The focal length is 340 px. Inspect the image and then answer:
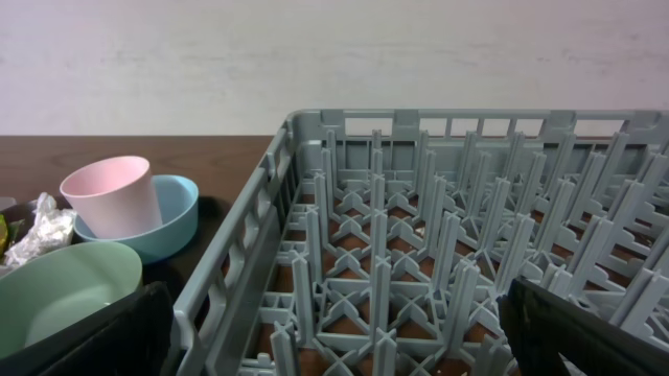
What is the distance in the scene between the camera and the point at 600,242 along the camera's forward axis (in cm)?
24.8

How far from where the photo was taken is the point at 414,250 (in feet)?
1.095

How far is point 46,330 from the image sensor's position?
0.280 m

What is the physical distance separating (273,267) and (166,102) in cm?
45.1

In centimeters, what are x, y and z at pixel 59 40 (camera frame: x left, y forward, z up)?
(46.8, 57.7, 25.1)

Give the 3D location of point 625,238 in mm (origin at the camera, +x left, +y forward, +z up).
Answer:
(-301, 344, -54)

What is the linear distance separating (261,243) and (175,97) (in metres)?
0.443

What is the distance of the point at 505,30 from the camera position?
0.512 m

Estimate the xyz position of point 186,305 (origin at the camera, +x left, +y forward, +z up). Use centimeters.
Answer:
(7.6, 17.8, -6.3)

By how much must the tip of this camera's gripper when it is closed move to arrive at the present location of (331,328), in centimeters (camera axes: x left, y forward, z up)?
(0.0, 17.2, -7.7)

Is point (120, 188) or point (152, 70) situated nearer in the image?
point (120, 188)

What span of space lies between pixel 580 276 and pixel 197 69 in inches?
23.56

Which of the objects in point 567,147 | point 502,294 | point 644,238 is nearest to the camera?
point 502,294

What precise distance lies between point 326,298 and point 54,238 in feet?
0.969

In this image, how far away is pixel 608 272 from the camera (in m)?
0.319

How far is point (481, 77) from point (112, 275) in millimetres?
567

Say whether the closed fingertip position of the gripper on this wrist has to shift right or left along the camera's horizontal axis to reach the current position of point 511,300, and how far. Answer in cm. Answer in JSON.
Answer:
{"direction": "right", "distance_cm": 5.0}

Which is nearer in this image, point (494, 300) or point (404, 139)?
point (494, 300)

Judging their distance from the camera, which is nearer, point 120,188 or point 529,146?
point 120,188

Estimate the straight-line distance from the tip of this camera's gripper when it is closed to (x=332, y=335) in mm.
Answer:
173

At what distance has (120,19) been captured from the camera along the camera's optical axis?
551 mm

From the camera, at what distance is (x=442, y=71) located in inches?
21.62

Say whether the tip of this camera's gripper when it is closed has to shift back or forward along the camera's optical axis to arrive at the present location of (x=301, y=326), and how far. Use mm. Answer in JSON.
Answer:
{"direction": "forward", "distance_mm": 154}

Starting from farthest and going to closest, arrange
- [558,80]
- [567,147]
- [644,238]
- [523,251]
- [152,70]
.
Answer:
[152,70]
[558,80]
[567,147]
[644,238]
[523,251]

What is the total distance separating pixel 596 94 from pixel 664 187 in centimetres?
20.3

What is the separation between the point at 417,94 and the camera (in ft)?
1.871

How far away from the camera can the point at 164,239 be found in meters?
0.335
